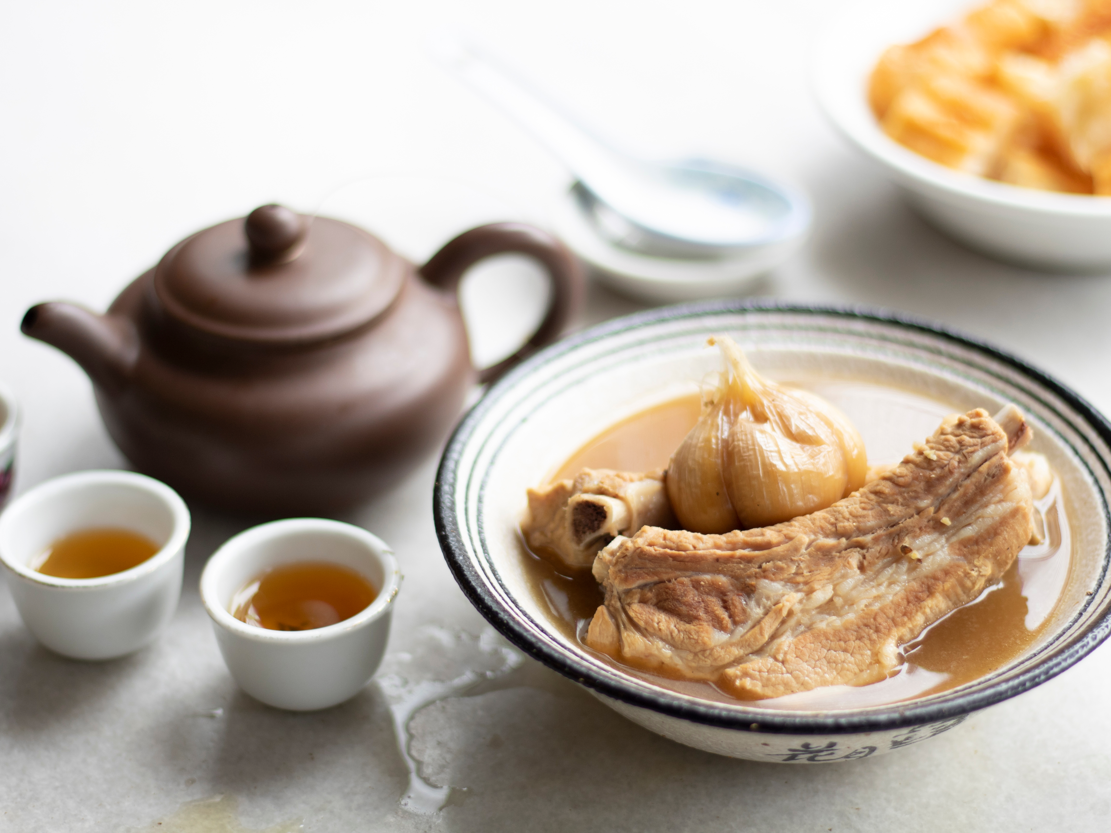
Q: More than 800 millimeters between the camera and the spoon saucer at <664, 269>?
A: No.
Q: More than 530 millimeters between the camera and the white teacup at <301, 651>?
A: No.
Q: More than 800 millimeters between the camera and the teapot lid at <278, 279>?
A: No.
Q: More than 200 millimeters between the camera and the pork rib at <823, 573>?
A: Yes.
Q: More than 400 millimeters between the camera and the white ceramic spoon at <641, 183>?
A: Yes.
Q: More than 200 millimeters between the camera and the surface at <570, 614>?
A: Yes.
